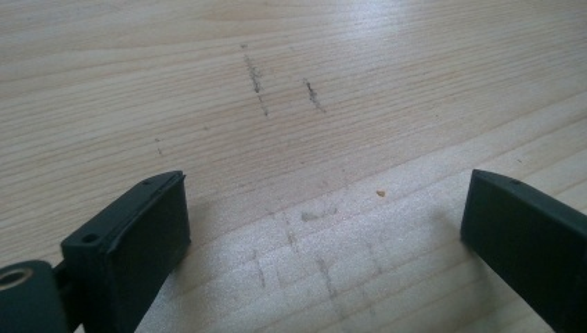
Measured from the camera, the spot at pixel 60,15 is 14.8 cm away.
The z-distance from the camera to the spot at pixel 218,86 is 12.8 cm.
Seen from the camera, the spot at pixel 8,175 lies at a depth of 10.9 cm.
From the lens, the spot at pixel 128,78 is about 13.0 cm away.
Looking through the camera, the spot at pixel 40,108 is about 12.3 cm away.
Relative to the camera, the spot at pixel 238,96 sits at a depth of 12.5 cm.
The range from the camera to the spot at pixel 28,153 is 11.4 cm.
